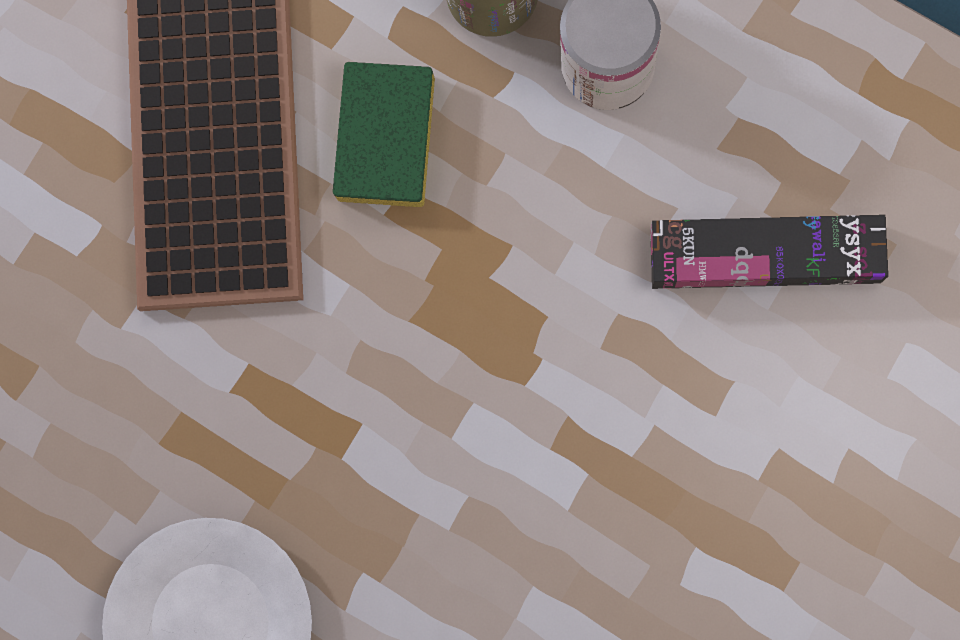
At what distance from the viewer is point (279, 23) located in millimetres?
1411

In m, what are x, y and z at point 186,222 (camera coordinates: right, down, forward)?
(-0.231, -0.077, 1.394)

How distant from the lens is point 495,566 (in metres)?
1.36

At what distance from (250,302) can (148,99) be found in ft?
0.60

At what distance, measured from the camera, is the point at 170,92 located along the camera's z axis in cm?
140.6

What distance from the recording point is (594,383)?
1.37 metres

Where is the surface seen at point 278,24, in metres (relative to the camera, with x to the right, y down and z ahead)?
(-0.161, -0.236, 1.411)

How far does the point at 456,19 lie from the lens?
1407 mm

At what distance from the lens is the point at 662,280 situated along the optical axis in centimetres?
134.5

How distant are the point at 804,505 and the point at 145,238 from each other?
55.2 cm

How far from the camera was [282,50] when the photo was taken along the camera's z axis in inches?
55.44

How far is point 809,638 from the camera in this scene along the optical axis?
1.34m

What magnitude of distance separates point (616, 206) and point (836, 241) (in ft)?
0.57

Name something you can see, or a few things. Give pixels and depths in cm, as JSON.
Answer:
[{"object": "keyboard", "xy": [213, 153], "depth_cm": 140.0}, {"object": "sponge", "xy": [384, 134], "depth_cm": 138.1}]

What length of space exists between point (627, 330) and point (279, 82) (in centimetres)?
33.9
